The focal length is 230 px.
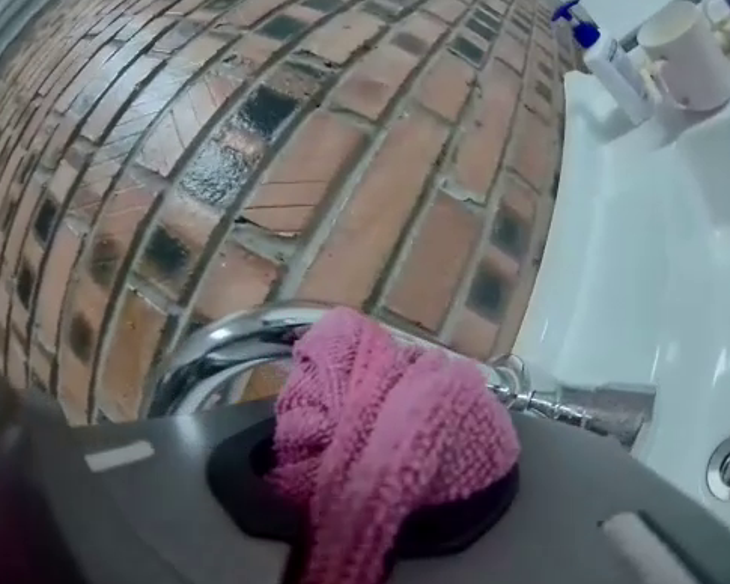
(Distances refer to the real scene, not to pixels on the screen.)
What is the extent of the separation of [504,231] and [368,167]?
0.455 feet

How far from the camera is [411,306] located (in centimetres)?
17.2

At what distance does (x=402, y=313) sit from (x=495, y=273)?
9.6cm

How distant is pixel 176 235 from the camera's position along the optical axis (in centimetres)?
13.8

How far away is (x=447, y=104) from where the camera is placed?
0.177m

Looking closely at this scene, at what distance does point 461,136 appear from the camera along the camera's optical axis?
180 mm

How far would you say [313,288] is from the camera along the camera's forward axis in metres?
0.158

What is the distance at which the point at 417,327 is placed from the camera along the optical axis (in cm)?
17.3

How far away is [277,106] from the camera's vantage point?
0.485 ft

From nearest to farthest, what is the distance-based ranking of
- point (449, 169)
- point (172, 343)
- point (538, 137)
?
point (172, 343)
point (449, 169)
point (538, 137)

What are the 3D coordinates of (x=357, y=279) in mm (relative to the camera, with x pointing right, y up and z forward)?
(-5, 9, 164)

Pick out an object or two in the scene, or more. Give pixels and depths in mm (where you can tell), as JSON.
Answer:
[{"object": "cloth", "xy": [389, 443]}, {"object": "curved spout", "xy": [209, 346], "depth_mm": 81}, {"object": "pump bottle", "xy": [608, 60]}]

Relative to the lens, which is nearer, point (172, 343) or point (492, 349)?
point (172, 343)

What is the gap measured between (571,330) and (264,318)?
0.769ft

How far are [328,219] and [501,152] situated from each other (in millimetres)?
194

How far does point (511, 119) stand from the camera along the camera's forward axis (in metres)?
0.193

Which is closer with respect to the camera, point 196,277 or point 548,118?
point 196,277

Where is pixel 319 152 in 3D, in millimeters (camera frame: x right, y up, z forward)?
(-36, 108, 156)
